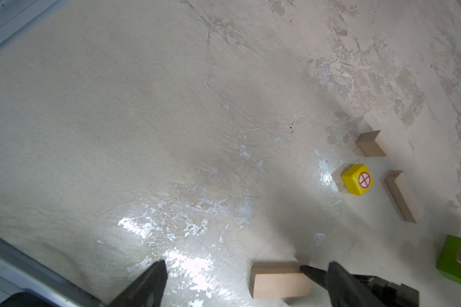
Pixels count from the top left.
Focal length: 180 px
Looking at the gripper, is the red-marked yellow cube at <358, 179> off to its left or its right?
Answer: right
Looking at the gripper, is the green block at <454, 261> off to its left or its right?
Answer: right
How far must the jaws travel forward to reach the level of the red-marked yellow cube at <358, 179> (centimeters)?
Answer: 13.5
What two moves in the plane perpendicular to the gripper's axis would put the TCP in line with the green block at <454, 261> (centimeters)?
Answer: right 33.0, then down 18.7
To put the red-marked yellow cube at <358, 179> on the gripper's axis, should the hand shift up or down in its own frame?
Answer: down
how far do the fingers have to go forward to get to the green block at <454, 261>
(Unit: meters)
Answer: 0.118
